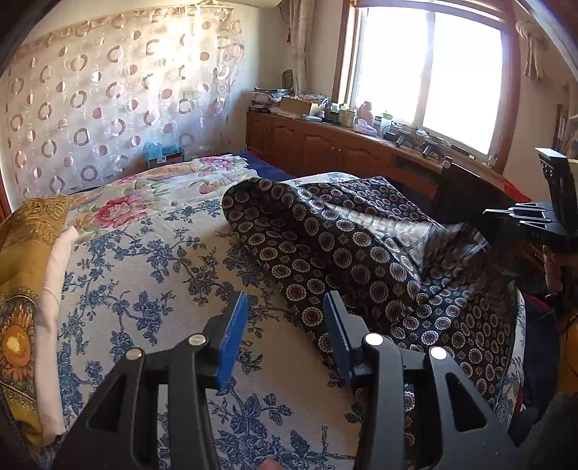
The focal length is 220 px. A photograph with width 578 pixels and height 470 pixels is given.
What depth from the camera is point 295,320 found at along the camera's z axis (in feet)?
0.568

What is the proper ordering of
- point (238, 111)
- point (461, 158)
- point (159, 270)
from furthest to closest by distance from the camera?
point (238, 111), point (461, 158), point (159, 270)

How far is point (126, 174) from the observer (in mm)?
1452

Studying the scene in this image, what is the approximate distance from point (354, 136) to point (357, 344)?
145.5 cm

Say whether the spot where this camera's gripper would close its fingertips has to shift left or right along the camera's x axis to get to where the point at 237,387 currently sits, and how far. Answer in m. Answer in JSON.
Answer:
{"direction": "left", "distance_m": 0.032}

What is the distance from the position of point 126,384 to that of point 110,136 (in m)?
1.963

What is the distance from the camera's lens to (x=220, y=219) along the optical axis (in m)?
0.273

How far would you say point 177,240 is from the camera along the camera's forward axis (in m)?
0.231

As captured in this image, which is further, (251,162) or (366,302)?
(251,162)

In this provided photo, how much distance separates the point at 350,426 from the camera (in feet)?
0.346

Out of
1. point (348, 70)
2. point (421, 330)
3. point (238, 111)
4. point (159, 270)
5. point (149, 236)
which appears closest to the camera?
point (421, 330)

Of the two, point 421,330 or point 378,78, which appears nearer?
point 421,330

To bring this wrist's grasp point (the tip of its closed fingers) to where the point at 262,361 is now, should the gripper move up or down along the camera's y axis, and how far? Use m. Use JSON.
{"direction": "down", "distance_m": 0.051}

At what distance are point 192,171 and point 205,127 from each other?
0.925 meters

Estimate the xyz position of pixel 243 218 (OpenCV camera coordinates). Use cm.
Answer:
(-4.9, -2.5, 25.1)

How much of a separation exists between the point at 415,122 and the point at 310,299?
5.843ft

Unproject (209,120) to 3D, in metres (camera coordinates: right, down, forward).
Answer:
(-0.698, -1.088, 1.721)

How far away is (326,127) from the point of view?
140.3 centimetres

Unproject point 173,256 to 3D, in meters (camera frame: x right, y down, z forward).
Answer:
(-0.118, 0.016, 0.212)

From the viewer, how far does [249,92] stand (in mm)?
1811

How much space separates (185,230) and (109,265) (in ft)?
0.341

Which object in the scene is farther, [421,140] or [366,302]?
[421,140]

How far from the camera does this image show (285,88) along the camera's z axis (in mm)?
1925

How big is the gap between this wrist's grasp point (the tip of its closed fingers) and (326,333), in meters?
0.051

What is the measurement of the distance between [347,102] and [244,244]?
1.988 m

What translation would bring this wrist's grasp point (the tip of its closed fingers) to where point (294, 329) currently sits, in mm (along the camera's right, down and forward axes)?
(7, 36, 35)

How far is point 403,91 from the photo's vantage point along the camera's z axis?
1275 millimetres
